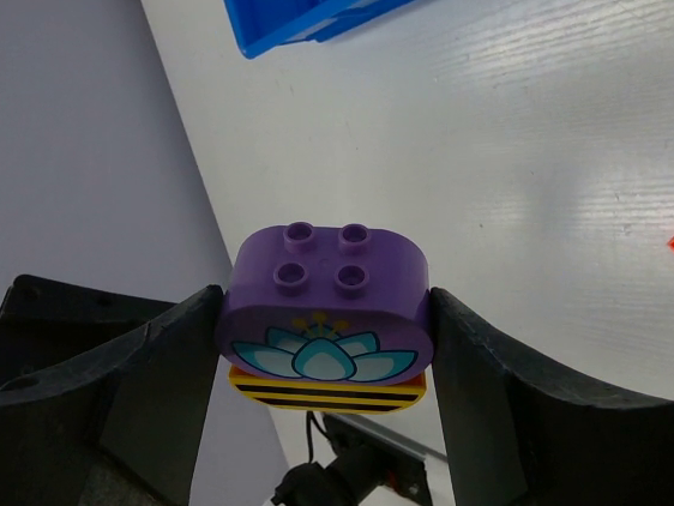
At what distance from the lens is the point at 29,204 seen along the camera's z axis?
64.8cm

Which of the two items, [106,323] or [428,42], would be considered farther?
[428,42]

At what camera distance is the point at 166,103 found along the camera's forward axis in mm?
753

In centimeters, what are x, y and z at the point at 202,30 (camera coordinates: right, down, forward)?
(-17.0, -28.1, 58.4)

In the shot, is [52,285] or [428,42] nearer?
[52,285]

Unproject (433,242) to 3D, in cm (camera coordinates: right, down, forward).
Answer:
(8.8, -0.9, 42.7)

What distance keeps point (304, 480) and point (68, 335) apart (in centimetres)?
44.9

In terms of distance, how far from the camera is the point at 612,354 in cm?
33.7

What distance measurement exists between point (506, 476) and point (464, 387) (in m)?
0.027

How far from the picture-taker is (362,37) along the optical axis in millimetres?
396

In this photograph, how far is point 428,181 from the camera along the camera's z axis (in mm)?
403

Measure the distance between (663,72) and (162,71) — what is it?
0.703 meters

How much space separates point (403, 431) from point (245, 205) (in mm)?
371

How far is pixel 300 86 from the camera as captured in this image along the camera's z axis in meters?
0.483

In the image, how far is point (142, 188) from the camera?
2.423 feet

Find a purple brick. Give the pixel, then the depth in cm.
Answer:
[328,282], 12.7 cm

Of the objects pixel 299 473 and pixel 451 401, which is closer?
pixel 451 401

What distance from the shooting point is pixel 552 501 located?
0.066 m

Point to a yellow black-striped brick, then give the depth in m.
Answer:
(328, 392), 0.151 m
